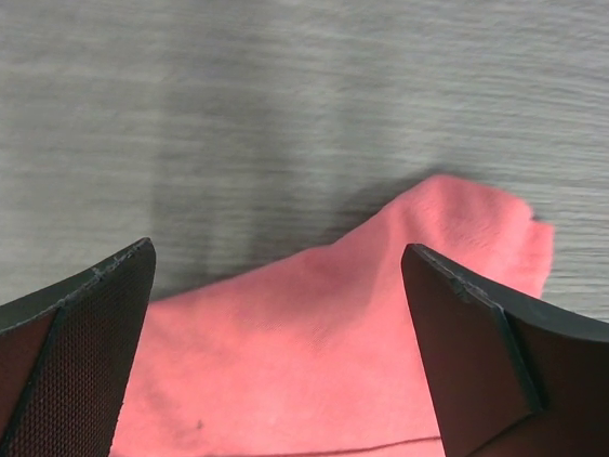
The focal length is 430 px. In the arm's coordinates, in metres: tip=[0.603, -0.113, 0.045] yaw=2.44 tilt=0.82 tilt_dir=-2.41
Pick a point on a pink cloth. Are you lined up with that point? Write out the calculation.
Pink cloth: pixel (287, 358)
Spot straight below the gripper: (274, 240)
Gap right in the image ≈ 0.006 m
Gap up in the image ≈ -0.050 m
Image right, in the arm's axes = (cos(yaw), sin(yaw)) = (cos(2.44), sin(2.44)) = (-0.764, 0.645)
Image up, in the arm's axes = (-sin(yaw), cos(yaw)) = (-0.645, -0.764)
Move = gap right · image right + gap up · image up = 0.006 · (-0.764, 0.645) + (-0.050) · (-0.645, -0.764) = (0.028, 0.042) m
New position = tip + move = (0.603, -0.113) + (0.028, 0.042) = (0.631, -0.071) m
Distance to move = √(0.028² + 0.042²) = 0.050 m
Lined up (within 0.02 m)? 0.050 ≥ 0.02, so no
